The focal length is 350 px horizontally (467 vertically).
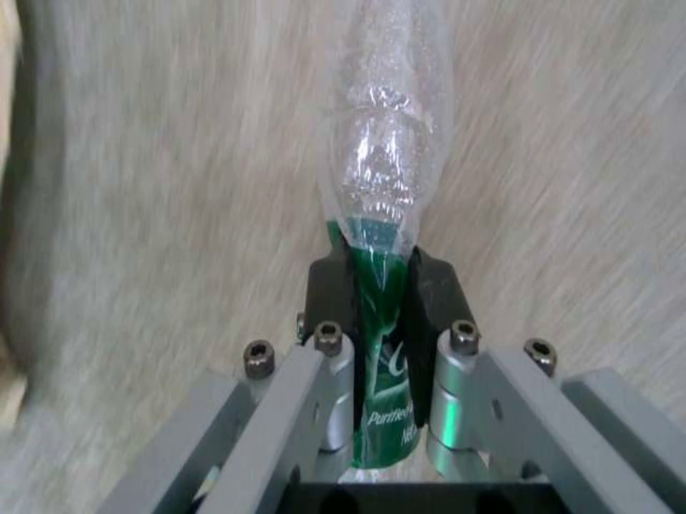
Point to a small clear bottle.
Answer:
(390, 143)

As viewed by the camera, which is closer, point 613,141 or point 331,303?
point 331,303

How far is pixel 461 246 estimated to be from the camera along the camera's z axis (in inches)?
7.91

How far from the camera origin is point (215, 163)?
191mm

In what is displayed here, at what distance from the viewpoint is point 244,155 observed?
19.1 cm

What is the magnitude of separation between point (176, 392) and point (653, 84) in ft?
0.995

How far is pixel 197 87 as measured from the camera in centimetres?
18.7

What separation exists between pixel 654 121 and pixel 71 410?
1.171 ft

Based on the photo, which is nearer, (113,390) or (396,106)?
(396,106)

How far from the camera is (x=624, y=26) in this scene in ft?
0.637

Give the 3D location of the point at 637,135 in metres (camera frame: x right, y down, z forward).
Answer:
(0.169, -0.054, 0.200)

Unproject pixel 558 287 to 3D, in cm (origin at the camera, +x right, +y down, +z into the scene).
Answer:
(12.7, 1.2, 20.6)

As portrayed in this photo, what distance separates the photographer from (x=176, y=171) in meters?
0.190

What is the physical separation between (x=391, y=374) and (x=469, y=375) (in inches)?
1.54

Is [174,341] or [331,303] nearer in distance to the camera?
[331,303]

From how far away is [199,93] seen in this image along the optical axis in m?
0.187

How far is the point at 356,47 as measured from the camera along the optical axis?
12.4 cm

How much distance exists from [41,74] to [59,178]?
1.60 inches
